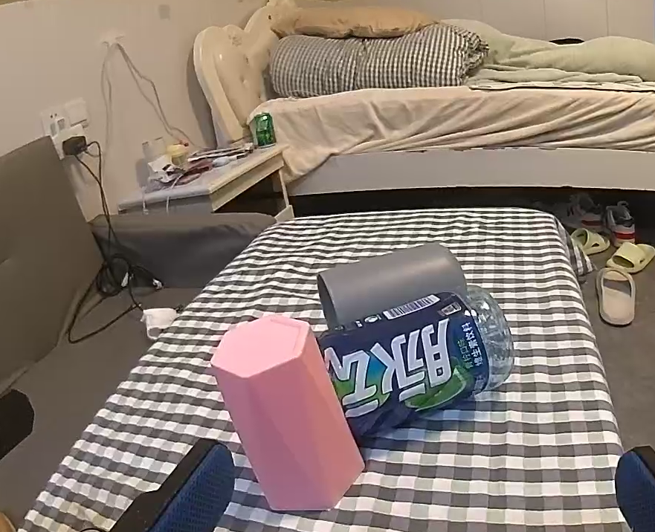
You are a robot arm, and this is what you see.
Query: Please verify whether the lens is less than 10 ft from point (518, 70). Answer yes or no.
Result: yes
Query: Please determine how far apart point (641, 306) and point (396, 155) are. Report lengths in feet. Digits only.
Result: 3.0
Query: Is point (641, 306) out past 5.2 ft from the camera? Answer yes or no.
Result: no
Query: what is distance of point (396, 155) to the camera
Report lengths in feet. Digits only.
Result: 5.0
